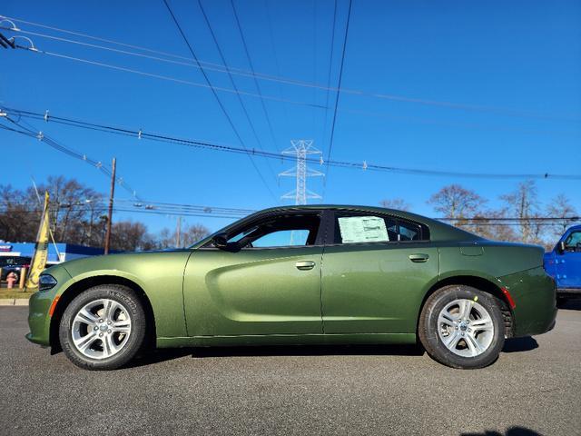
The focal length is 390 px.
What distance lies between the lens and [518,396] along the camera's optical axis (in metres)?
2.82

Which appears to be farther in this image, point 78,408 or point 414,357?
point 414,357

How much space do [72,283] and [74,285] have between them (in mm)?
69

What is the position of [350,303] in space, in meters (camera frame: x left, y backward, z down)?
(-0.54, -3.50, 0.76)

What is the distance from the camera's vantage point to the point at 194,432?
2.26m

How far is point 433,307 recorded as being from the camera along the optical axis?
353 centimetres

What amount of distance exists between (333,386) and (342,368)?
0.49 meters

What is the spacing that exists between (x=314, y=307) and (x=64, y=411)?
1975 mm

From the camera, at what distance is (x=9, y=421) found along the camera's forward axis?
241 cm

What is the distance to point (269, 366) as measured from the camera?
3.52 m

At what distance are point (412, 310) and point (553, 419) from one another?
1.28 meters

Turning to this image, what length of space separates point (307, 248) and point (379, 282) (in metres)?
0.72

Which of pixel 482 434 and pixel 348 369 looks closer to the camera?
pixel 482 434

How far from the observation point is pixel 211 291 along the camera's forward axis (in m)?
3.49

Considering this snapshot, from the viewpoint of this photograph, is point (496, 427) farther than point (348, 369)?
No

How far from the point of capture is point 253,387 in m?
2.99

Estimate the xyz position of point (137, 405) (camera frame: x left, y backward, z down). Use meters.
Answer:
(1.03, -2.64, 1.26)

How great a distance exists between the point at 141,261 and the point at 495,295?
3295mm

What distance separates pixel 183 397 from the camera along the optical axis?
2.79 meters

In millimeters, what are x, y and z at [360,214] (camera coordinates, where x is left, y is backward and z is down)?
(-708, -3959, -32)

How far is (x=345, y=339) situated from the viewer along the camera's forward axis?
11.5 feet
